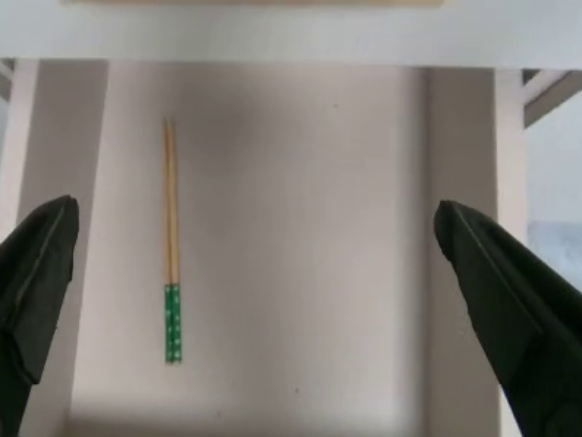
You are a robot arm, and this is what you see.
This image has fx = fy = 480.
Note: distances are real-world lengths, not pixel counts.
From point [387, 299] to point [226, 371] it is 170 mm.
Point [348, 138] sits 487 mm from the camera.
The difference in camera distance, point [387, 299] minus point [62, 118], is 93 mm.
